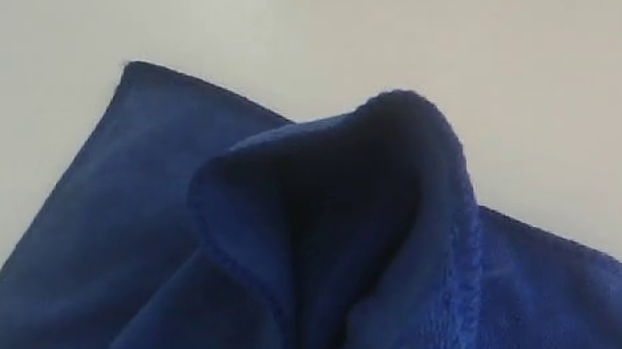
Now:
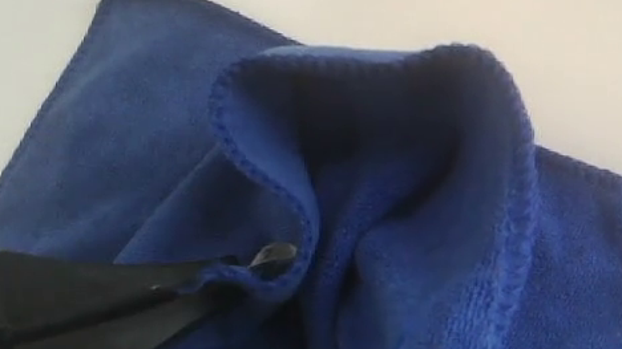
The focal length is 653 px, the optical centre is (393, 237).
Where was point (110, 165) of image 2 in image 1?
[124, 232]
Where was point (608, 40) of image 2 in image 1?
[571, 127]
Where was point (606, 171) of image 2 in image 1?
[572, 242]
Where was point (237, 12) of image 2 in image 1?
[243, 96]
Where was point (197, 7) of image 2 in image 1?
[207, 91]
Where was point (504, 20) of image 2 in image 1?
[481, 108]
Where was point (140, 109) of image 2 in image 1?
[152, 182]
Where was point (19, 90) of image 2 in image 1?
[38, 163]
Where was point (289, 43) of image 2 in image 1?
[290, 124]
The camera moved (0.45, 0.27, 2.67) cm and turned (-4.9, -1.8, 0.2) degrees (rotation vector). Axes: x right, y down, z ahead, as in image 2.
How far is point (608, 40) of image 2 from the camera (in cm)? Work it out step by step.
In image 1: (571, 127)
Lens distortion: small
Corrected for the turn = (571, 127) rotated by (4.9, 1.8, -0.2) degrees = (596, 67)
Shift in y = 67 - 40 = 27 px
Pixels from centre = 67 - 237 = -170 px
Depth = (focal length · move down - pixels from centre · move ahead) / shift = (653 · 0.27 - (-170) · 2.67) / 27 = (176.31 - (-453.9)) / 27 = 630.21 / 27 = 23.3 cm
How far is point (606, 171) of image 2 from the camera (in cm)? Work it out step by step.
In image 1: (572, 242)
Lens distortion: small
Corrected for the turn = (572, 242) rotated by (4.9, 1.8, -0.2) degrees = (595, 185)
Shift in y = 185 - 171 = 14 px
Pixels from centre = 185 - 237 = -52 px
Depth = (focal length · move down - pixels from centre · move ahead) / shift = (653 · 0.27 - (-52) · 2.67) / 14 = (176.31 - (-138.84)) / 14 = 315.15 / 14 = 22.5 cm
